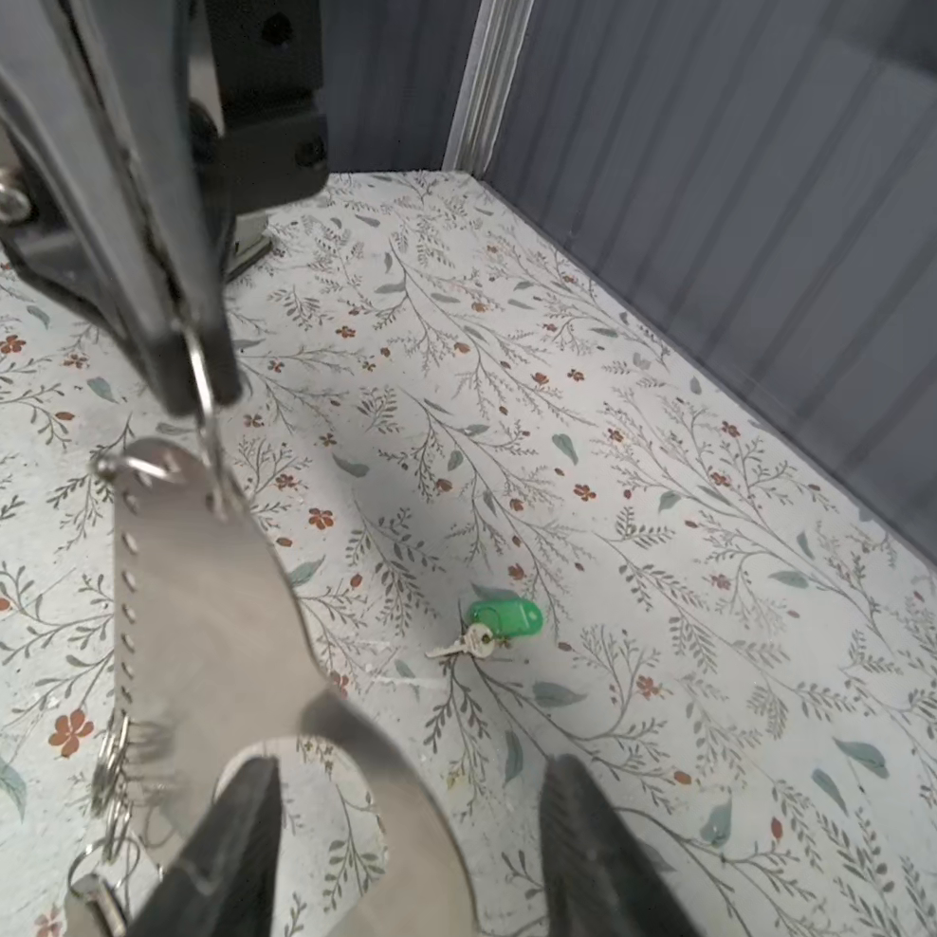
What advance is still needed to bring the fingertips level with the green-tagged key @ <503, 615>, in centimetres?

23.0 cm in the pointing direction.

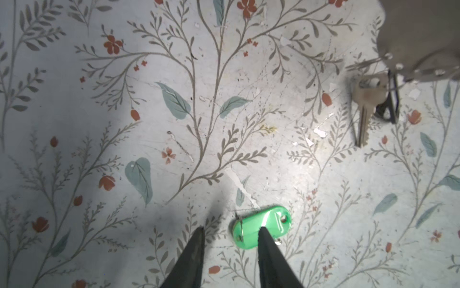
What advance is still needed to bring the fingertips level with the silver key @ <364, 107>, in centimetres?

6.8 cm in the pointing direction.

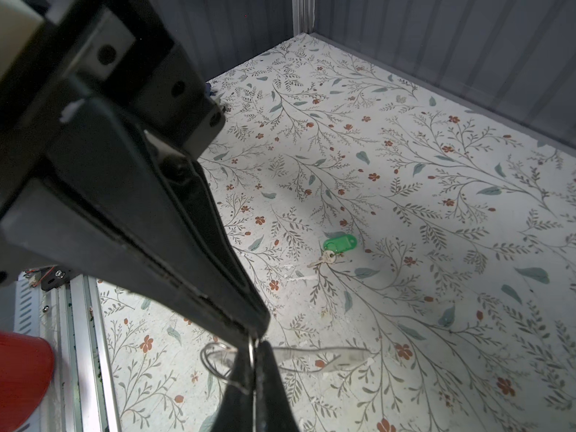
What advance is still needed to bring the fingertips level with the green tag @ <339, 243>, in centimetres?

23.7 cm in the pointing direction.

